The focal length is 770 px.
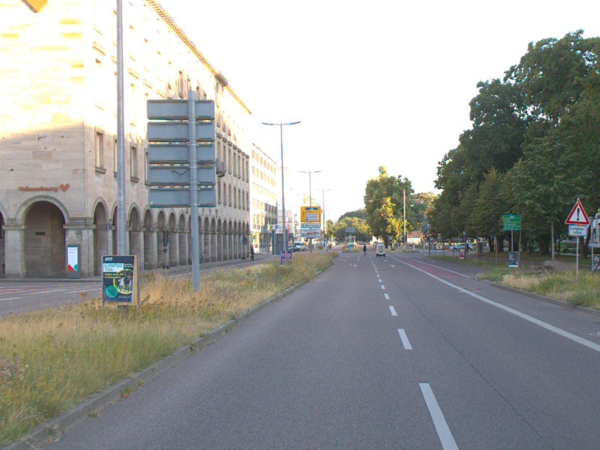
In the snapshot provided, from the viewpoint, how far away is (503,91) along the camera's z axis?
72.5 m

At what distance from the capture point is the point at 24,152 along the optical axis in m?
46.8

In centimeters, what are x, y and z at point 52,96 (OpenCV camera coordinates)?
(-1453, -720, 4671)

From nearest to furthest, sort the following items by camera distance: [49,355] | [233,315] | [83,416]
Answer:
[83,416], [49,355], [233,315]

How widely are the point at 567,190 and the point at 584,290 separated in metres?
22.3

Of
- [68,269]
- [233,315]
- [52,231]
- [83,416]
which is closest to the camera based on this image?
[83,416]

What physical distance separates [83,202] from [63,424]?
41.7 metres

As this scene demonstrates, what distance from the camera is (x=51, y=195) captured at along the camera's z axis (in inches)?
1835

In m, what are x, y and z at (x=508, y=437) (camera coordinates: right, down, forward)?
(1.74, 1.70, 6.28)

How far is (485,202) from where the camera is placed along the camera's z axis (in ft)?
198

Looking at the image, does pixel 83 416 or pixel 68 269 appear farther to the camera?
pixel 68 269

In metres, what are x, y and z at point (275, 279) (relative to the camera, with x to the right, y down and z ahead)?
(-0.87, 1.85, 27.32)

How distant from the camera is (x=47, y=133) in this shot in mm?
46725

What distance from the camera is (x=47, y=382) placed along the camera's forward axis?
21.8 ft

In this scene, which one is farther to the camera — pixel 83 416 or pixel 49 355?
pixel 49 355

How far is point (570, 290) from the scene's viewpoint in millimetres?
23009

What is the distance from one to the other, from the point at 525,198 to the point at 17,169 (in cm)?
2964

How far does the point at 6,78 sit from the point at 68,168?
20.5 ft

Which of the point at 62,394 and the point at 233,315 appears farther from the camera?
the point at 233,315

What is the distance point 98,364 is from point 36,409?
6.05ft

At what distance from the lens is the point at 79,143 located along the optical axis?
153 feet

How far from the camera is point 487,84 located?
7763 cm

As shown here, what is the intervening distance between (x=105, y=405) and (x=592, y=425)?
4.49 meters
